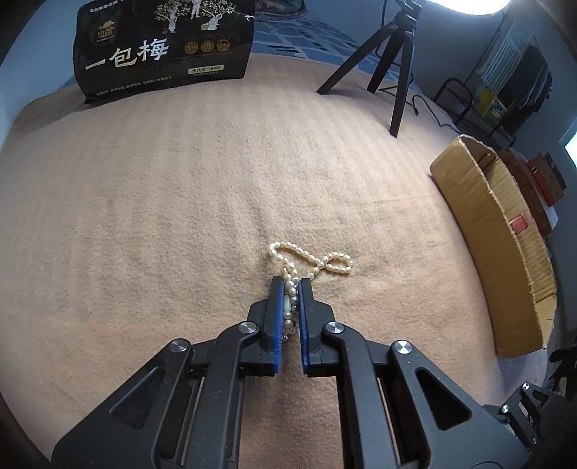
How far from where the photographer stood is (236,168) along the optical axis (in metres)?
0.166

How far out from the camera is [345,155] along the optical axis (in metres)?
0.204

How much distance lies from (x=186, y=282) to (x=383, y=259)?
0.135m

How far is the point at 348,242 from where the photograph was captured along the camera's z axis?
0.508 ft

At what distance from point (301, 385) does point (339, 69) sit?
0.348m

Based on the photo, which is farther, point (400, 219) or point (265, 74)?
point (265, 74)

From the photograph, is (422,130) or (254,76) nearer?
(254,76)

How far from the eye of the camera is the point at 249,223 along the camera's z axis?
0.145 meters

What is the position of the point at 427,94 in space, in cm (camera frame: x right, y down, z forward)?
(132.6, -127.3, 153.7)

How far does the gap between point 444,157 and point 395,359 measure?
0.235 metres

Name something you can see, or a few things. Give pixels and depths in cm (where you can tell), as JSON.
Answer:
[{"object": "pearl necklace", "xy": [311, 258]}, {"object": "tan blanket", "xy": [163, 202], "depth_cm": 13.7}]

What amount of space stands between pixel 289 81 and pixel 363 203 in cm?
21.7

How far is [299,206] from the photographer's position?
0.527 feet

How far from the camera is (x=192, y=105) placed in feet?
0.648

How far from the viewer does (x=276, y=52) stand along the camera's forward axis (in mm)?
370

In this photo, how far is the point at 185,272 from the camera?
12.0 cm

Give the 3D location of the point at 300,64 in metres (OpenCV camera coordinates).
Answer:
(0.019, -0.282, 0.310)

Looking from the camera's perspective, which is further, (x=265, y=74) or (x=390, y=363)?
(x=265, y=74)
